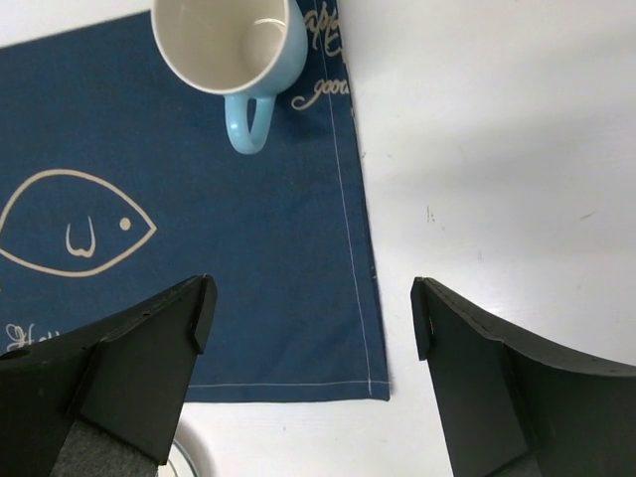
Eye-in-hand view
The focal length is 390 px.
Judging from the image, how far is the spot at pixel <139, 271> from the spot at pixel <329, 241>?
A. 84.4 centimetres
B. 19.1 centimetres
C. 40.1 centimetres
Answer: B
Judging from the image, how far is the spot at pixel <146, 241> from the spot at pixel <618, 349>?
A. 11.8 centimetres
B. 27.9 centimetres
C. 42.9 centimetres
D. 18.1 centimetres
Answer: C
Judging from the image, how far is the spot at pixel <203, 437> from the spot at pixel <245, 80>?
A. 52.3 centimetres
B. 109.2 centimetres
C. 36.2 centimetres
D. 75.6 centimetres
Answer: C
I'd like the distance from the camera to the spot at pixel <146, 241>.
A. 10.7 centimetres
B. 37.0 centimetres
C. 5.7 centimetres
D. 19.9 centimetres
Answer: B
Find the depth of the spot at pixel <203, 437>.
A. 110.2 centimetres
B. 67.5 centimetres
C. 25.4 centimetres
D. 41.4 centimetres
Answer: D
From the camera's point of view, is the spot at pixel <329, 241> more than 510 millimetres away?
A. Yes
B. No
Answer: B
